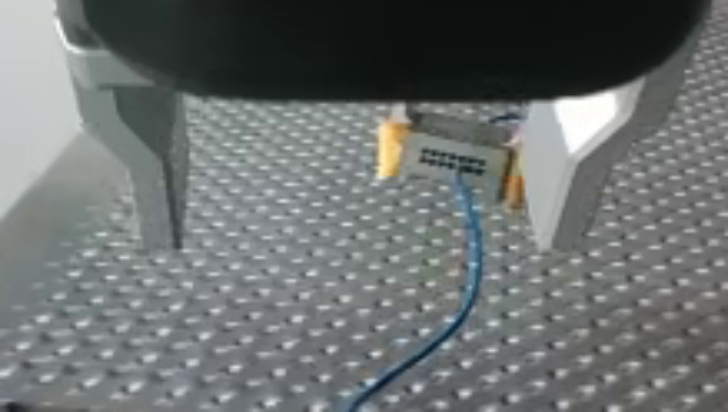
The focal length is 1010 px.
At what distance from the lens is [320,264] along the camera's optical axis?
52.1 cm

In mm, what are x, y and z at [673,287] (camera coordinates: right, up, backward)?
(149, -39, -507)

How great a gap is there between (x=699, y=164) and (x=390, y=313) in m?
0.245

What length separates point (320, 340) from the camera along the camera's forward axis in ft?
1.522

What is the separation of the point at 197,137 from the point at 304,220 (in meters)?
0.127

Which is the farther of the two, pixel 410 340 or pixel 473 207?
pixel 473 207

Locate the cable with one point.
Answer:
(420, 353)

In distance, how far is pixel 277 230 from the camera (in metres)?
0.549

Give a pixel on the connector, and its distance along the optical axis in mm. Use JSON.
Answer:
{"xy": [450, 154], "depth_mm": 431}

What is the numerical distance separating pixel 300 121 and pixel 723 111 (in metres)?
0.279

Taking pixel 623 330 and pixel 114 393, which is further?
pixel 623 330

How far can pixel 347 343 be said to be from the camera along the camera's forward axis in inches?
18.16

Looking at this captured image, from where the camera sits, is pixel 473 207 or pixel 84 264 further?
pixel 473 207

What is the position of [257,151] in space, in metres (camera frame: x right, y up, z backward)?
(-0.067, 0.035, -0.633)

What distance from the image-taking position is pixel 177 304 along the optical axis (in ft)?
1.597

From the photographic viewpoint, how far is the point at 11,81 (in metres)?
1.625

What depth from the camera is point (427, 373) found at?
0.445 meters

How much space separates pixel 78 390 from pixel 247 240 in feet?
0.458

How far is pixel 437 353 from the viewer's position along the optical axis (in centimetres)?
45.8
